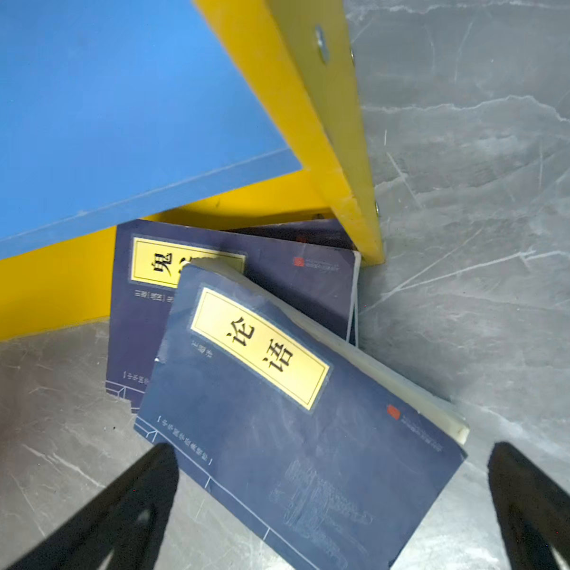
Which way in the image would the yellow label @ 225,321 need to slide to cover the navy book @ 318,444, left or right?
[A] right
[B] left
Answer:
[A]
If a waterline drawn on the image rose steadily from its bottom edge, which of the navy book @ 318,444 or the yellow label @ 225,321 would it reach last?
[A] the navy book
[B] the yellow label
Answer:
[B]
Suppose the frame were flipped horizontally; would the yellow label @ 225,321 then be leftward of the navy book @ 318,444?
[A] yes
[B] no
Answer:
[B]
